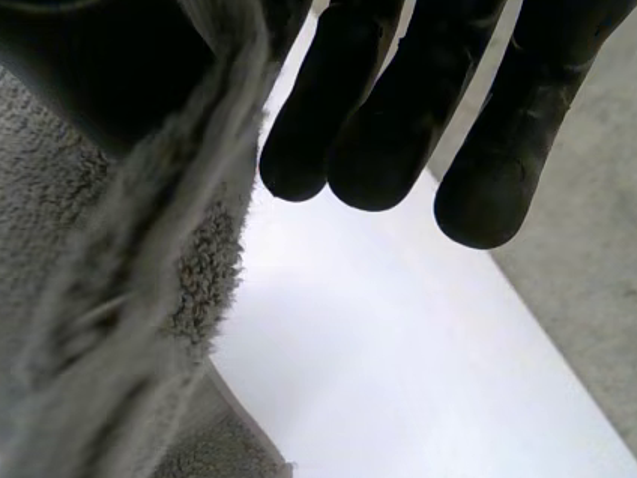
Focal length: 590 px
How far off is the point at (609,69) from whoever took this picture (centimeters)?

61.9 cm

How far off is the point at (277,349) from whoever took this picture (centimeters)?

42.9 cm

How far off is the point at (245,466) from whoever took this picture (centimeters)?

35.7 cm

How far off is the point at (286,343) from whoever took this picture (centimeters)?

43.8 cm

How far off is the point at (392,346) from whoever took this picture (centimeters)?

51.1 cm

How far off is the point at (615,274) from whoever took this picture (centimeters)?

65.8 cm

